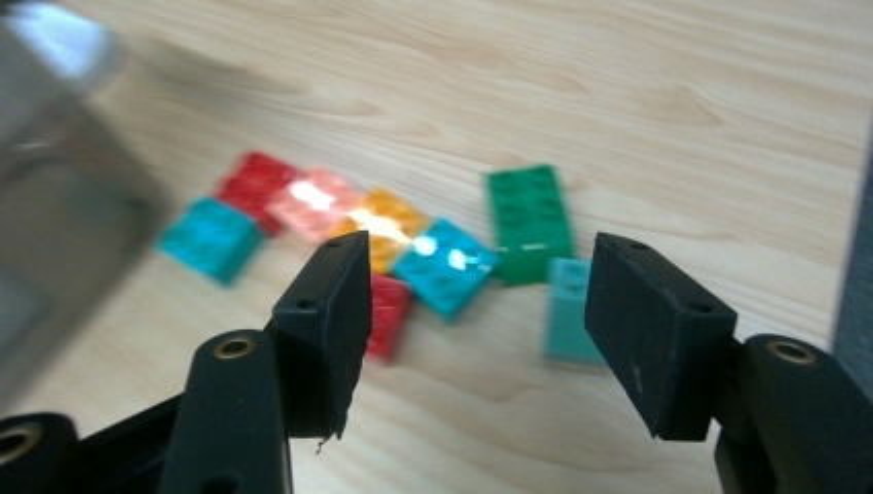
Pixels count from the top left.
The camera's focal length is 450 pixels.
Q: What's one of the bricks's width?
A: 1.3 inches
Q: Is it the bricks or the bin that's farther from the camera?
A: the bin
